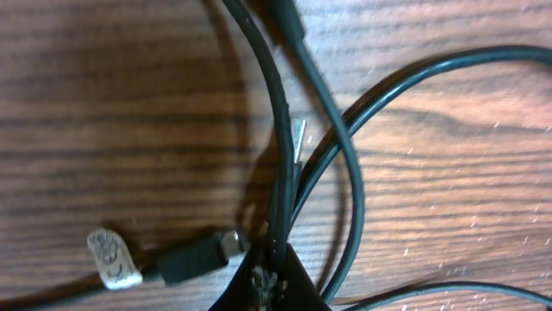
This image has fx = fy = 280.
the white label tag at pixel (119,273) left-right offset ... 48 millimeters to the left.
